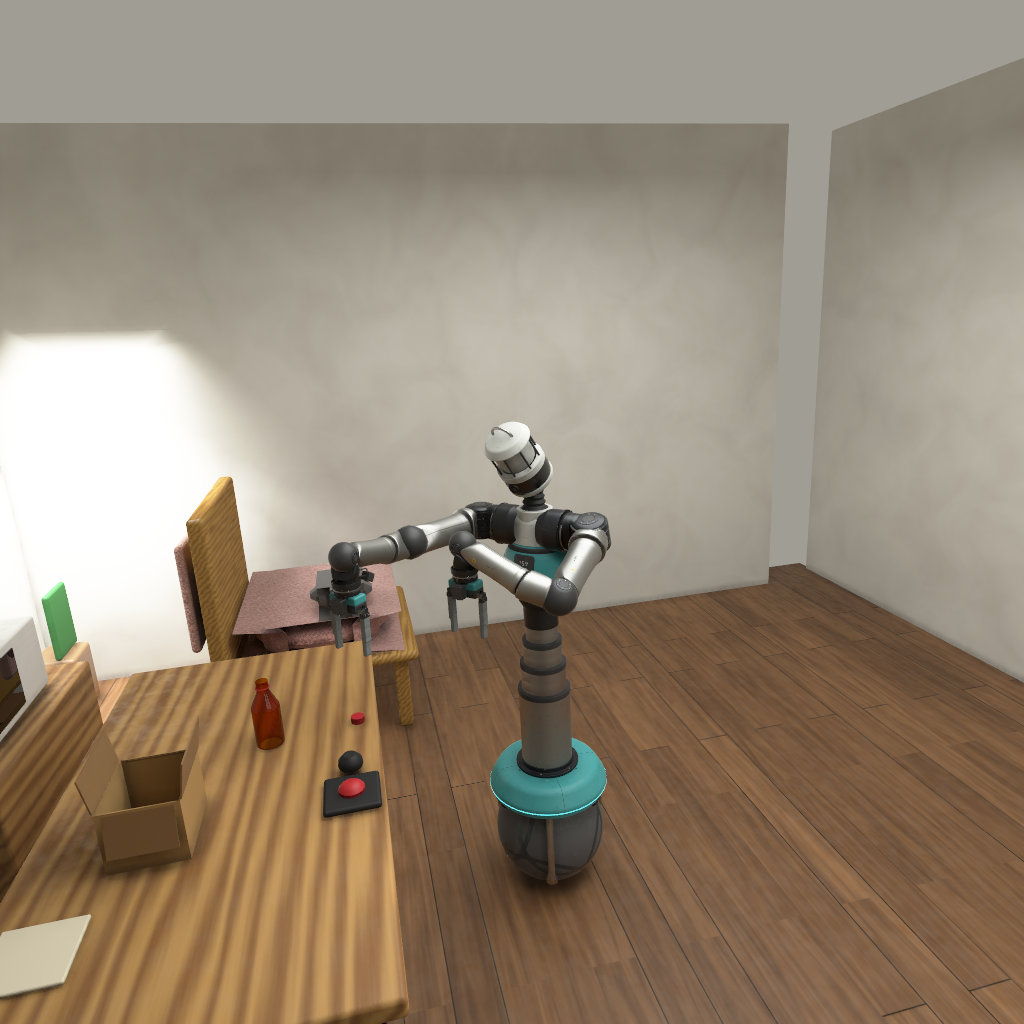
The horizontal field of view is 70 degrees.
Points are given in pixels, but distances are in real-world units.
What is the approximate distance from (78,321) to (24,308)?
0.731ft

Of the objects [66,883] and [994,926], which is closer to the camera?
[66,883]

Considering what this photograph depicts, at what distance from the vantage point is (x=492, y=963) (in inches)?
80.07

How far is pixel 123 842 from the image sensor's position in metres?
1.339

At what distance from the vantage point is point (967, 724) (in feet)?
9.917

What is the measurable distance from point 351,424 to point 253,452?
512 millimetres

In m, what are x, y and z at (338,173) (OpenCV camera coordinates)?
(-0.830, -1.620, 3.473)

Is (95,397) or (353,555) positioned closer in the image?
(353,555)

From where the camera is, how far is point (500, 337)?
3844 mm

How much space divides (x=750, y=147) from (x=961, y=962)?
371.9 cm

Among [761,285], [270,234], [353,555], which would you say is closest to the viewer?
[353,555]

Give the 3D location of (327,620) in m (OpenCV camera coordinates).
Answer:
(-0.772, 0.454, 3.037)

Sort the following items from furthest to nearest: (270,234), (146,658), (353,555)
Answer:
1. (146,658)
2. (270,234)
3. (353,555)

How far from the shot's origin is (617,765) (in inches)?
113.31

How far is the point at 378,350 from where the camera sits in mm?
3718

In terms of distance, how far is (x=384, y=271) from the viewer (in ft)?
11.910

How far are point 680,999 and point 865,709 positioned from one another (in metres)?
1.734

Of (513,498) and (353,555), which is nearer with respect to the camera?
(353,555)

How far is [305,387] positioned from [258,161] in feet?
3.460

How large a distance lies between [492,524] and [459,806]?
123.9 cm

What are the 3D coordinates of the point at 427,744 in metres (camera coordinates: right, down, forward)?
(-0.360, 0.989, 3.088)

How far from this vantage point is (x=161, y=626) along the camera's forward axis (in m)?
3.815

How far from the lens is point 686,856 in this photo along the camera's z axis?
238.7cm
